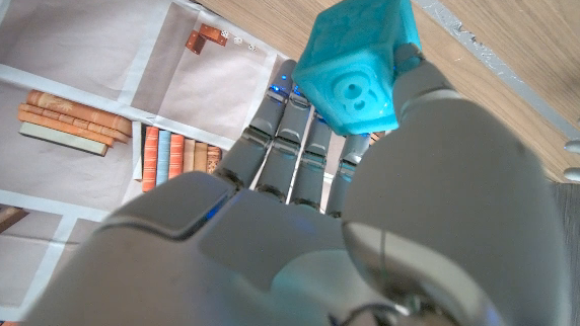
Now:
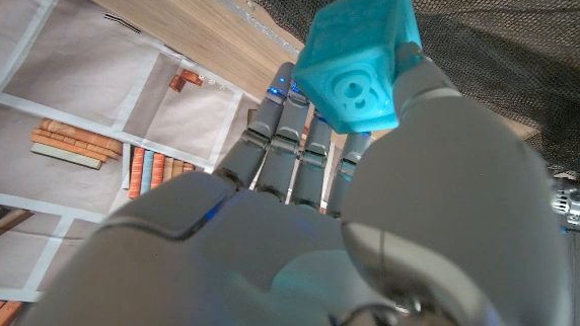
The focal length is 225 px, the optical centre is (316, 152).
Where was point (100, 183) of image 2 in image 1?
[107, 173]
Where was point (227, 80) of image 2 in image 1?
[258, 38]
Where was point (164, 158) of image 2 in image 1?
[184, 140]
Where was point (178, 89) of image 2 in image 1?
[197, 50]
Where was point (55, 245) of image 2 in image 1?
[56, 252]
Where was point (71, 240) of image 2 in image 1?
[75, 245]
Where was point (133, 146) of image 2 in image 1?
[144, 125]
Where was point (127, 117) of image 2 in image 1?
[135, 88]
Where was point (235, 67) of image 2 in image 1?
[268, 10]
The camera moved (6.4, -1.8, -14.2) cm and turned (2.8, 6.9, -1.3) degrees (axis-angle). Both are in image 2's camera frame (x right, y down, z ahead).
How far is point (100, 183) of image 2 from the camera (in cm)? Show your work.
Match in image 1: (107, 173)
Lens distortion: small
With the camera's turn undone = (107, 173) rotated by (-2.8, -6.9, 1.3) degrees = (48, 182)
Disparity in x = 48 - 100 = -52 px
Pixels from centre = 48 - 316 = -268 px
Depth = (focal length * move right - pixels from centre * move ahead) / disparity = (225 * 6.4 - (-268) * (-14.2)) / (-52) = (1440 - 3805.6) / (-52) = -2365.6 / (-52) = 45.5 cm
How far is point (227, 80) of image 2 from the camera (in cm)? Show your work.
Match in image 1: (258, 38)
Lens distortion: small, but non-square pixels can throw off triangulation
Depth ~ 57.0 cm
